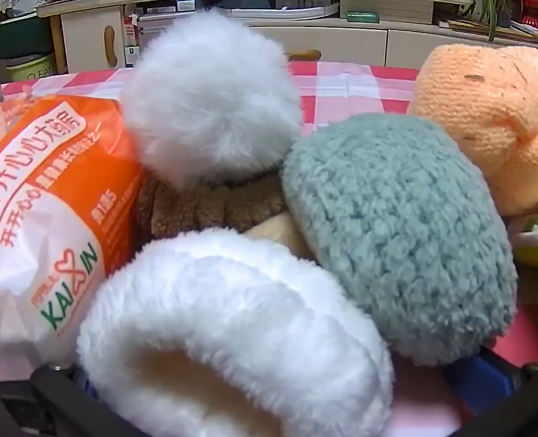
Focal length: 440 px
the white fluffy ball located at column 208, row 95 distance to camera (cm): 12.6
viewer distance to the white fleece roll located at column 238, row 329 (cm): 8.5
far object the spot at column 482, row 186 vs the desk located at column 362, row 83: desk located at column 362, row 83
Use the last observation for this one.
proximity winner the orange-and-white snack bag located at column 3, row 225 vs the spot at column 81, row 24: orange-and-white snack bag located at column 3, row 225
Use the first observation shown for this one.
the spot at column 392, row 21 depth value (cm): 114.5
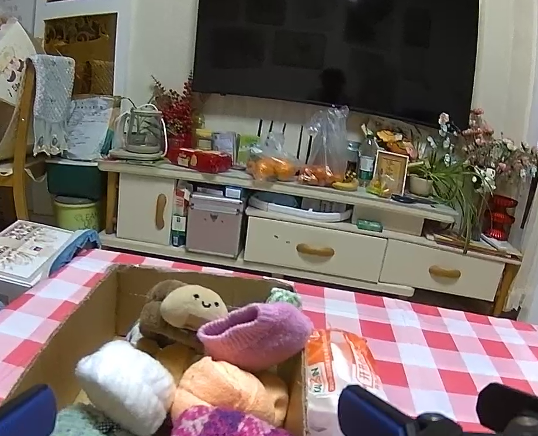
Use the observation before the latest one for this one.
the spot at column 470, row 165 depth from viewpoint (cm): 11.7
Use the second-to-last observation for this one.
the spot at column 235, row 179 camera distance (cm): 14.1
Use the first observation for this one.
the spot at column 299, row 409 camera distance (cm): 8.3
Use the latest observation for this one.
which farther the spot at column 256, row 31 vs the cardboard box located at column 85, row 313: spot at column 256, row 31
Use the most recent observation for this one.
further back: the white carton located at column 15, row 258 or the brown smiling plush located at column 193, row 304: white carton
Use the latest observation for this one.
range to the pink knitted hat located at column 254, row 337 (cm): 31.4
